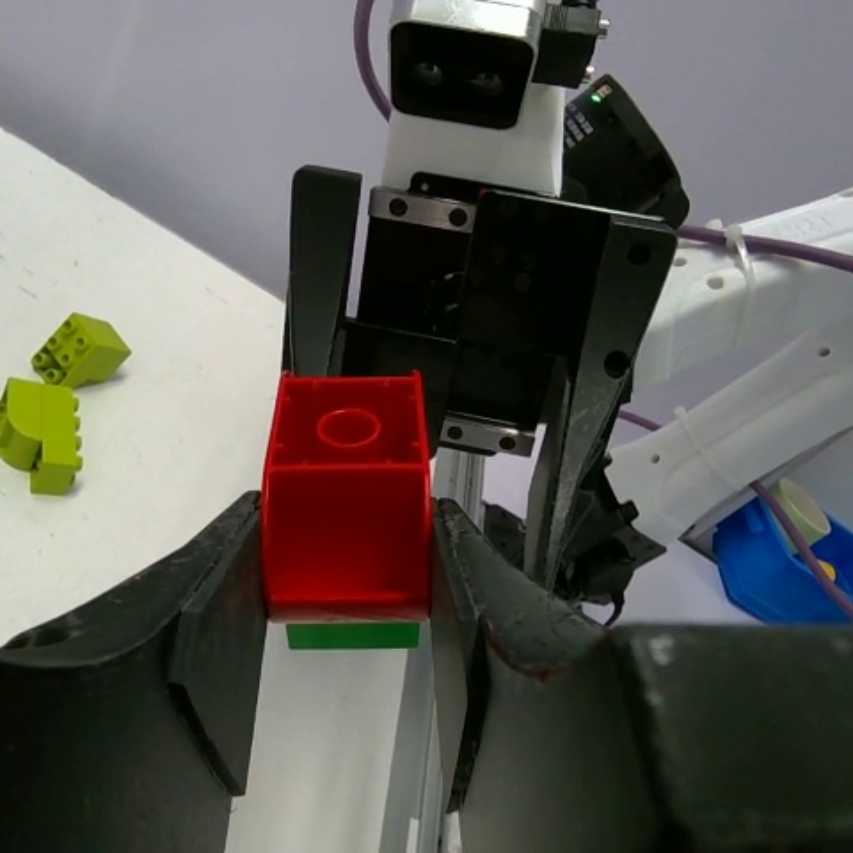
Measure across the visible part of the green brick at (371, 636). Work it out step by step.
Actual size ~ 2.9 cm
Endpoints: (288, 636), (418, 636)
Size in the image = 418 - 288 = 130 px
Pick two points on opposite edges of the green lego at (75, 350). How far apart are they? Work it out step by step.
Actual size ~ 4.7 cm
Endpoints: (56, 334), (108, 379)
Size in the image = sqrt((108 - 56)**2 + (379 - 334)**2) = 69 px
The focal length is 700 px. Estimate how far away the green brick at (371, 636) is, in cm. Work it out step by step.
Depth = focal length * actual size / size in the image = 700 * 2.9 / 130 = 15.6 cm
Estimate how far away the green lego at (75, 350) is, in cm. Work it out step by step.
Depth = focal length * actual size / size in the image = 700 * 4.7 / 69 = 47.7 cm
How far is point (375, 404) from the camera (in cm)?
15.4
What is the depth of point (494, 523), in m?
0.651
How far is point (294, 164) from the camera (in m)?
0.690
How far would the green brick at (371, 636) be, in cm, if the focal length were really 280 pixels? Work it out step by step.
Depth = focal length * actual size / size in the image = 280 * 2.9 / 130 = 6.2 cm
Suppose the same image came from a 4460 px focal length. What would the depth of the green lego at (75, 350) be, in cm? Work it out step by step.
Depth = focal length * actual size / size in the image = 4460 * 4.7 / 69 = 303.8 cm
